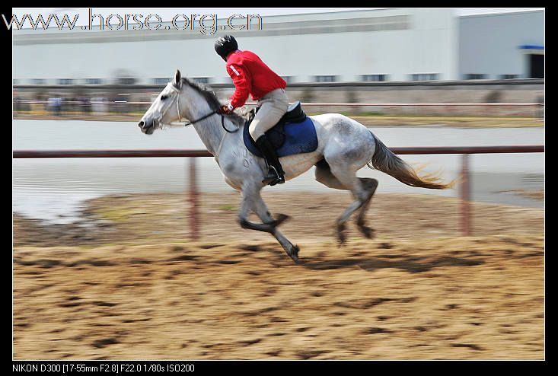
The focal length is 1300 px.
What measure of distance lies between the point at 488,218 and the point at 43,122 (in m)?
19.3

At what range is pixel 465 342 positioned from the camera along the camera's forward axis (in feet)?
26.7

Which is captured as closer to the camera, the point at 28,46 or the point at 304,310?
the point at 304,310

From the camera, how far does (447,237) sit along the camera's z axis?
43.8 feet

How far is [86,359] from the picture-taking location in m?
7.61

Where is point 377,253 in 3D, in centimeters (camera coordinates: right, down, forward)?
(91, 61, 1202)

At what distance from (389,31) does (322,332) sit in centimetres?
3271

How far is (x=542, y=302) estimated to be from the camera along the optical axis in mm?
9500

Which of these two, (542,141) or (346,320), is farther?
(542,141)

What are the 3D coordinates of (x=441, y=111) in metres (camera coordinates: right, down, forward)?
(4.71, -2.21, 37.56)

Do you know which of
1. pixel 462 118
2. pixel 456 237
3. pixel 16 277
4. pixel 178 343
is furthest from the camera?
pixel 462 118

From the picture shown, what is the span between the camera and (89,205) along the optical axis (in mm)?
15570

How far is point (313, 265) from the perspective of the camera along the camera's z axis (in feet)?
37.2

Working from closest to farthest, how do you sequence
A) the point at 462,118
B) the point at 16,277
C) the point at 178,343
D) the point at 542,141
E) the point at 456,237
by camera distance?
the point at 178,343 → the point at 16,277 → the point at 456,237 → the point at 542,141 → the point at 462,118

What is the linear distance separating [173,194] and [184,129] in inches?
675

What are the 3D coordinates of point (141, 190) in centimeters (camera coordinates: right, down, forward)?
(-176, 3, 1662)

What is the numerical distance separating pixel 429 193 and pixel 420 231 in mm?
3995

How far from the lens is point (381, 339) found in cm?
827

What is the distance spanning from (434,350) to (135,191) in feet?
30.1

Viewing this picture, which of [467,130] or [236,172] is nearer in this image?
[236,172]

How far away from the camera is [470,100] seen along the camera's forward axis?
39.6 meters

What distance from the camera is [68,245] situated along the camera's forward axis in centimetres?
1255

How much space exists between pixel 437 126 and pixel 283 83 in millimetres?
22934
